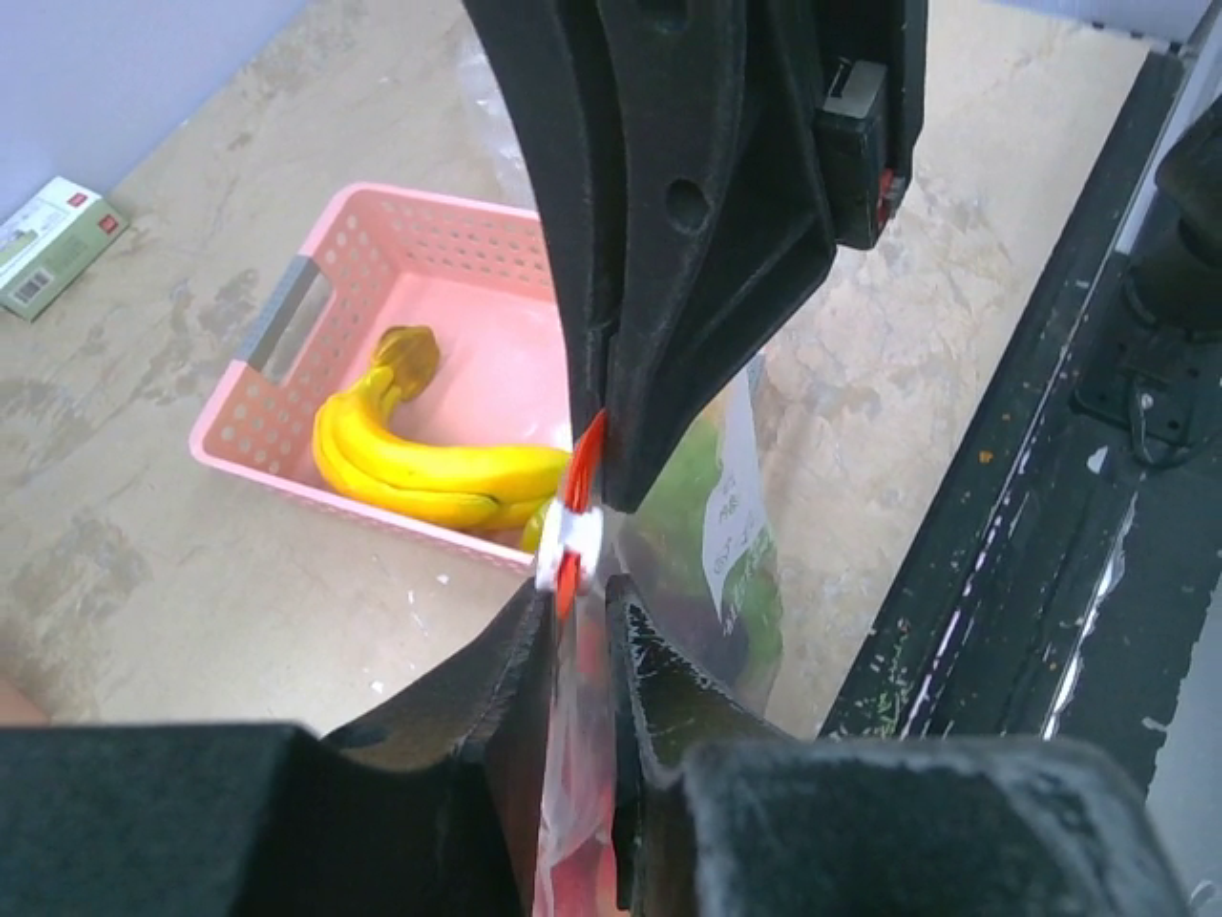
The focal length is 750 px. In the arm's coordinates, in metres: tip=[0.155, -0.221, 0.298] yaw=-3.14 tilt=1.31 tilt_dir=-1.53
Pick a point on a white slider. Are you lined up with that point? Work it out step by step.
White slider: pixel (568, 545)
Where the gripper would land if it went straight down: (583, 596)
Error right in the image: about -0.002 m
Error up in the image: about 0.009 m
Image right, in the arm's axes = (cos(yaw), sin(yaw)) = (cos(-3.14), sin(-3.14)) = (-1.000, -0.002)
Image up, in the arm's axes = (-sin(yaw), cos(yaw)) = (0.002, -1.000)
Move = error right * image right + error up * image up = -0.002 * (-1.000, -0.002) + 0.009 * (0.002, -1.000) = (0.002, -0.009) m
Target = tip + move = (0.155, -0.221) + (0.002, -0.009) = (0.157, -0.230) m
Distance to move = sqrt(0.002^2 + (-0.009)^2) = 0.009 m
Lined up (within 0.02 m)? 0.009 < 0.02, so yes
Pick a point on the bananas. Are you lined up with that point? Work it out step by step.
Bananas: pixel (430, 476)
Where the gripper would land if it went straight down: (583, 596)
Error right in the image: about -0.119 m
Error up in the image: about 0.131 m
Image right, in the arm's axes = (cos(yaw), sin(yaw)) = (cos(-3.14), sin(-3.14)) = (-1.000, -0.002)
Image up, in the arm's axes = (-sin(yaw), cos(yaw)) = (0.002, -1.000)
Move = error right * image right + error up * image up = -0.119 * (-1.000, -0.002) + 0.131 * (0.002, -1.000) = (0.119, -0.131) m
Target = tip + move = (0.155, -0.221) + (0.119, -0.131) = (0.274, -0.352) m
Distance to move = sqrt(0.119^2 + (-0.131)^2) = 0.177 m
Lined up (within 0.02 m)? 0.177 >= 0.02, so no
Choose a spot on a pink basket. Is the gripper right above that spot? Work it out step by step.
Pink basket: pixel (442, 214)
Where the gripper would land if it went straight down: (583, 596)
Error right in the image: about -0.130 m
Error up in the image: about 0.316 m
Image right, in the arm's axes = (cos(yaw), sin(yaw)) = (cos(-3.14), sin(-3.14)) = (-1.000, -0.002)
Image up, in the arm's axes = (-sin(yaw), cos(yaw)) = (0.002, -1.000)
Move = error right * image right + error up * image up = -0.130 * (-1.000, -0.002) + 0.316 * (0.002, -1.000) = (0.131, -0.316) m
Target = tip + move = (0.155, -0.221) + (0.131, -0.316) = (0.286, -0.537) m
Distance to move = sqrt(0.131^2 + (-0.316)^2) = 0.342 m
Lined up (within 0.02 m)? 0.342 >= 0.02, so no
